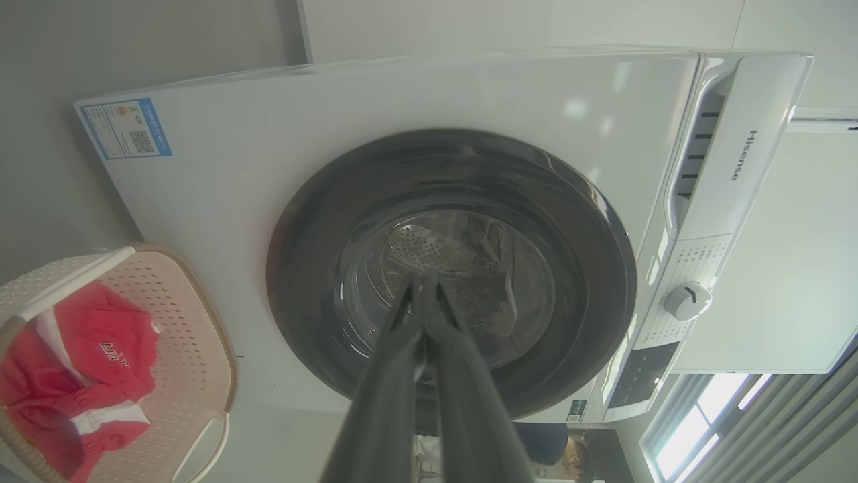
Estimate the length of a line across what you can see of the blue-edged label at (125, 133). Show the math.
Real span ≈ 7.0 cm
Endpoints: (122, 101), (129, 158)
Span in pixels = √((129 − 122)² + (158 − 101)²) = 57 px
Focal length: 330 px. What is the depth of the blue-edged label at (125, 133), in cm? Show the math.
Depth = focal length × real span ÷ span in pixels = 330 × 7.0 ÷ 57 = 40.5 cm
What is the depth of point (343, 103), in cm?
34.7
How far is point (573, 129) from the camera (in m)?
0.334
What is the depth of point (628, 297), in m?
0.375
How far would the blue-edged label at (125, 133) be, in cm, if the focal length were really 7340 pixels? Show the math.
Depth = focal length × real span ÷ span in pixels = 7340 × 7.0 ÷ 57 = 901.4 cm
